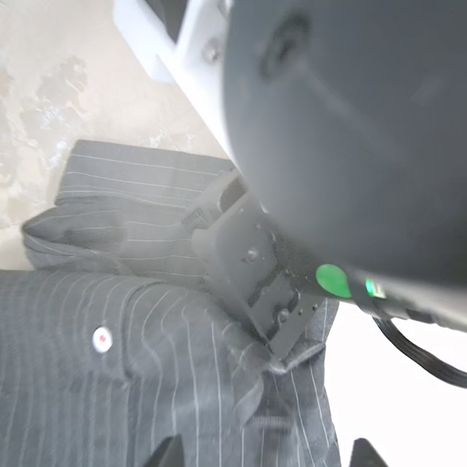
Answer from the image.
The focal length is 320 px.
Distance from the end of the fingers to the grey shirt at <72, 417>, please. From the end effector fingertips to the grey shirt at <72, 417> it is 159 millimeters.
